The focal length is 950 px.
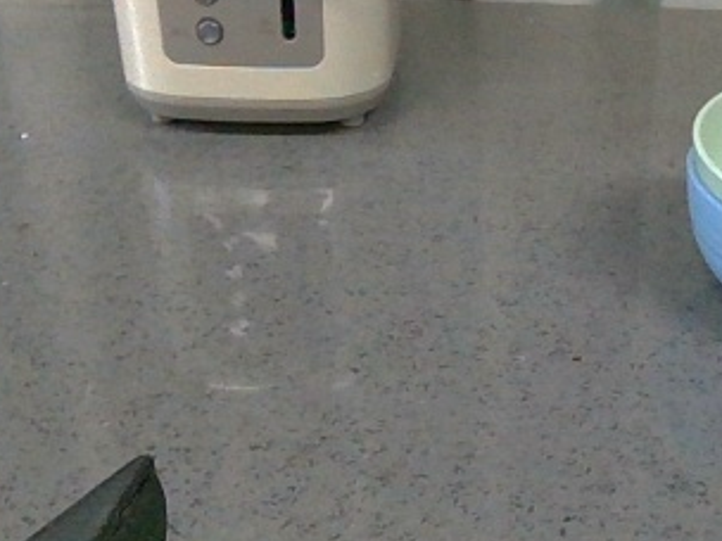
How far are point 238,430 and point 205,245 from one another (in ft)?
0.426

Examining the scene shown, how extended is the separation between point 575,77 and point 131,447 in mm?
419

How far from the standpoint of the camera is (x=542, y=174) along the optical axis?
0.492 meters

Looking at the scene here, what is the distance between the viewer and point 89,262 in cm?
42.5

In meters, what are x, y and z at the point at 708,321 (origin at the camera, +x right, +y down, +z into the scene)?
(0.141, 0.021, 0.372)

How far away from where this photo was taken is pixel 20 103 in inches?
23.27

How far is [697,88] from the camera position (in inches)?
23.68

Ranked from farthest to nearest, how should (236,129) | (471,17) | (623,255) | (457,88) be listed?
(471,17) → (457,88) → (236,129) → (623,255)

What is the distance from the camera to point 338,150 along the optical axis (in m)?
0.521

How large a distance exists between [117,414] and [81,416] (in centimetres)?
1.2

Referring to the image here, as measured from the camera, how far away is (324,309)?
389 mm

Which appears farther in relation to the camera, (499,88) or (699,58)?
(699,58)

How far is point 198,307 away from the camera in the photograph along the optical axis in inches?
15.48

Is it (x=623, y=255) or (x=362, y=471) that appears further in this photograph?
(x=623, y=255)

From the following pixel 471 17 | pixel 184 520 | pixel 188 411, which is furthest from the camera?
pixel 471 17

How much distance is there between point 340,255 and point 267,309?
5.2 centimetres

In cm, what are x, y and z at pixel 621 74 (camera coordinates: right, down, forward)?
(17.6, -13.2, 62.9)

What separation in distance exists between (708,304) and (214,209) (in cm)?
23.3

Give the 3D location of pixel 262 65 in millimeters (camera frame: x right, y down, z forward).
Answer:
(-50, -107, 505)

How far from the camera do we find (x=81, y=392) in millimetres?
346

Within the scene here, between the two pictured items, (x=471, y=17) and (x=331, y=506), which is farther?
(x=471, y=17)

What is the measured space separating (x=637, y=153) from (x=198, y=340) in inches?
10.76

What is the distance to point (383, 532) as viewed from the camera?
0.283 m
